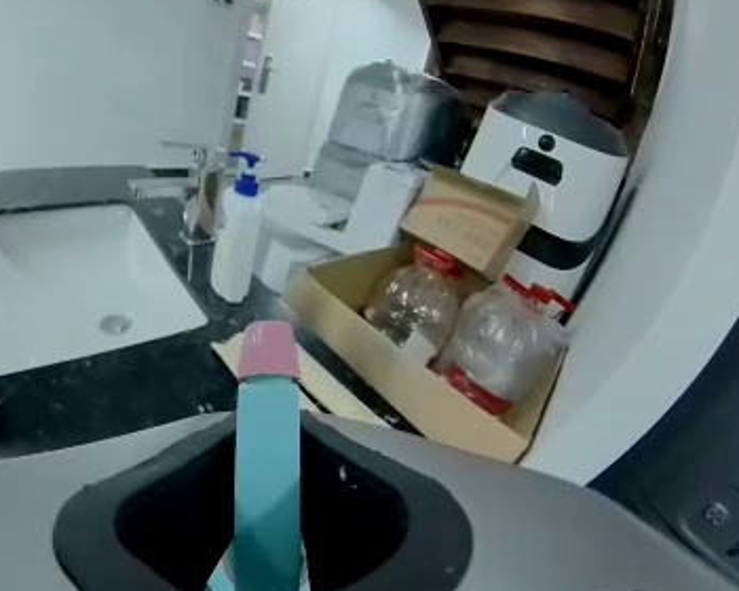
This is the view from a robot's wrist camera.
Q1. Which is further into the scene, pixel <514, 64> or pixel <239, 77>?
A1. pixel <239, 77>

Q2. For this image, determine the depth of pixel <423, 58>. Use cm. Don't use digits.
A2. three hundred seventy-three centimetres

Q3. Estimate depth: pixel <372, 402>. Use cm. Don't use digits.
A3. thirty-five centimetres

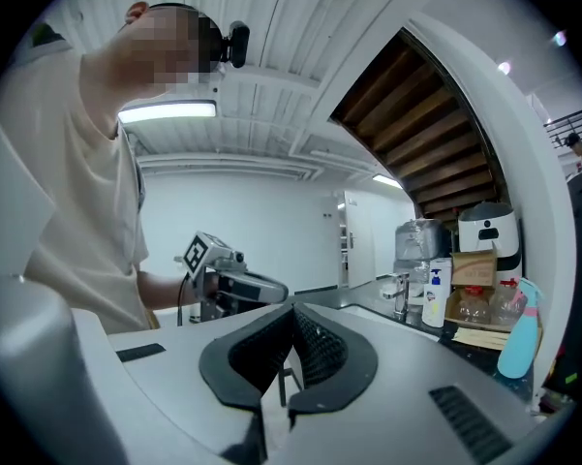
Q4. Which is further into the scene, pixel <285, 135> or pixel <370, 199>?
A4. pixel <370, 199>

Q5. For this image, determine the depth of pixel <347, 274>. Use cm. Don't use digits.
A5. two hundred seventy-nine centimetres

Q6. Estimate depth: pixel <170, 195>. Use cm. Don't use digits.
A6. two hundred nine centimetres

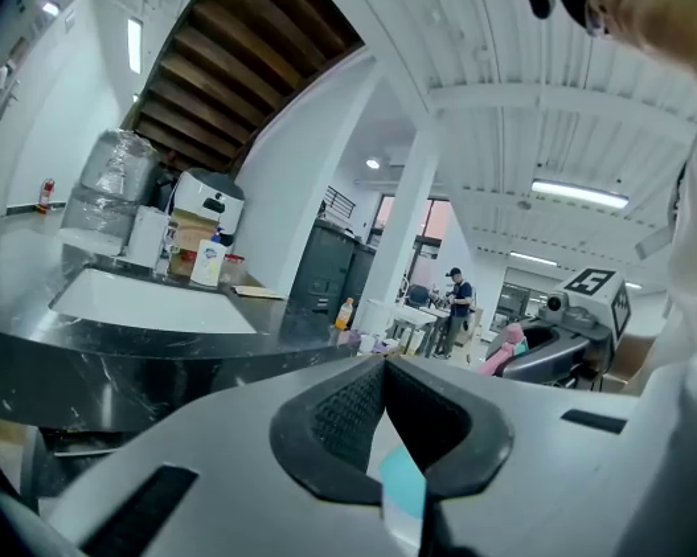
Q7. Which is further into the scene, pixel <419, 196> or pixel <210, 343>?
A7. pixel <419, 196>

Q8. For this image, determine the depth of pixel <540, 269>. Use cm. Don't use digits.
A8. three hundred fifty-nine centimetres

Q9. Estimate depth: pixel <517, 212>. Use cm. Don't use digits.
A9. two hundred sixty-four centimetres

